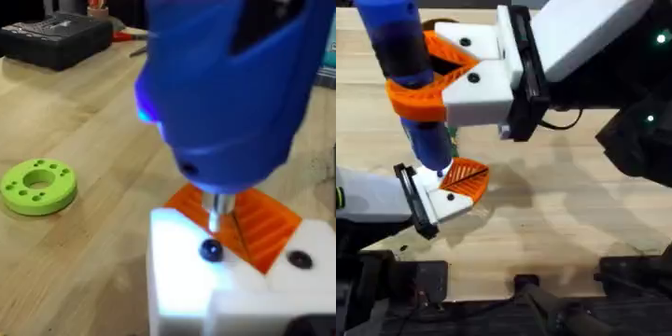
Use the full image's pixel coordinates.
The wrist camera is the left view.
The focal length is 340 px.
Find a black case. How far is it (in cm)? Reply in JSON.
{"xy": [56, 40], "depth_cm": 69.9}
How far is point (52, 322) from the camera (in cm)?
29.0
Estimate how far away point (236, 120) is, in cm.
10.7
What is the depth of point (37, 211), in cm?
37.8
